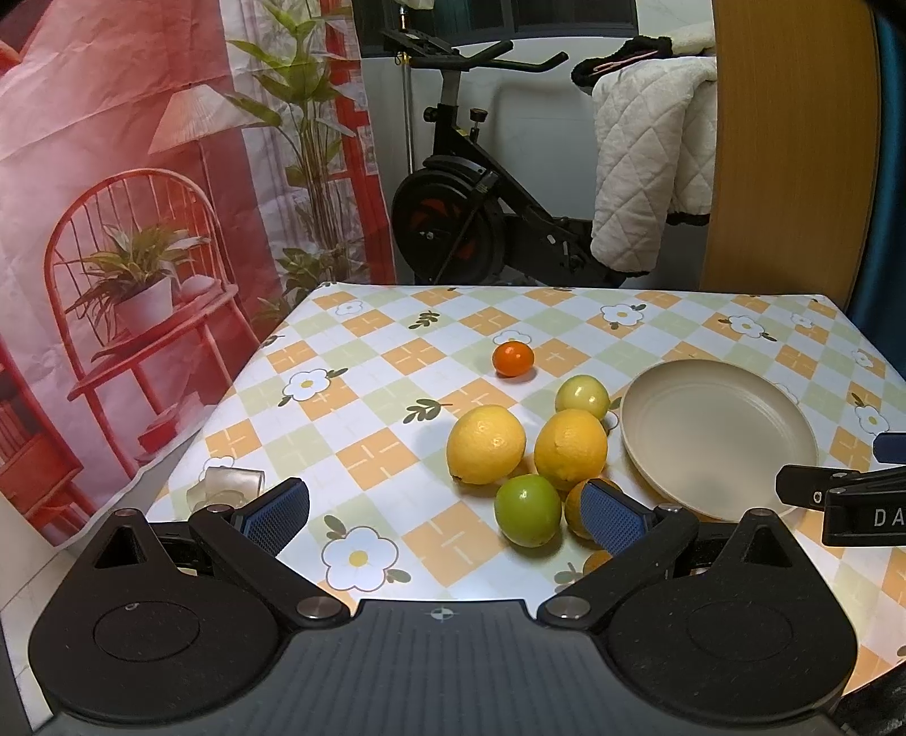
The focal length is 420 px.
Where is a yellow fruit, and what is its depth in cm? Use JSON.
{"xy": [486, 445], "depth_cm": 29.7}
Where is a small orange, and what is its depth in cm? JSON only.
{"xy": [514, 359], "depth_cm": 40.7}
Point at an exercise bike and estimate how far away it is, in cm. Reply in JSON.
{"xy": [454, 234], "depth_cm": 132.3}
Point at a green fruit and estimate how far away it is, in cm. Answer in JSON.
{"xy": [526, 504], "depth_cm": 26.0}
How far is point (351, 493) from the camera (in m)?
0.330
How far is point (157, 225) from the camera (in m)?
0.661
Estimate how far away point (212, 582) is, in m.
0.061
